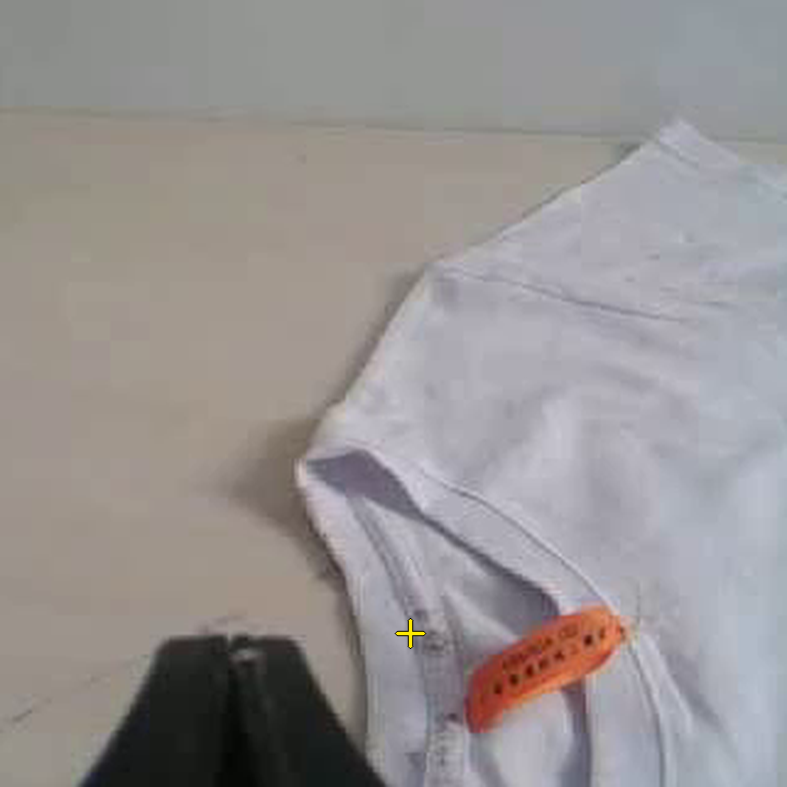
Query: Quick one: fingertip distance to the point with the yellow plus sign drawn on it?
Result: Estimated at 9.7 in.
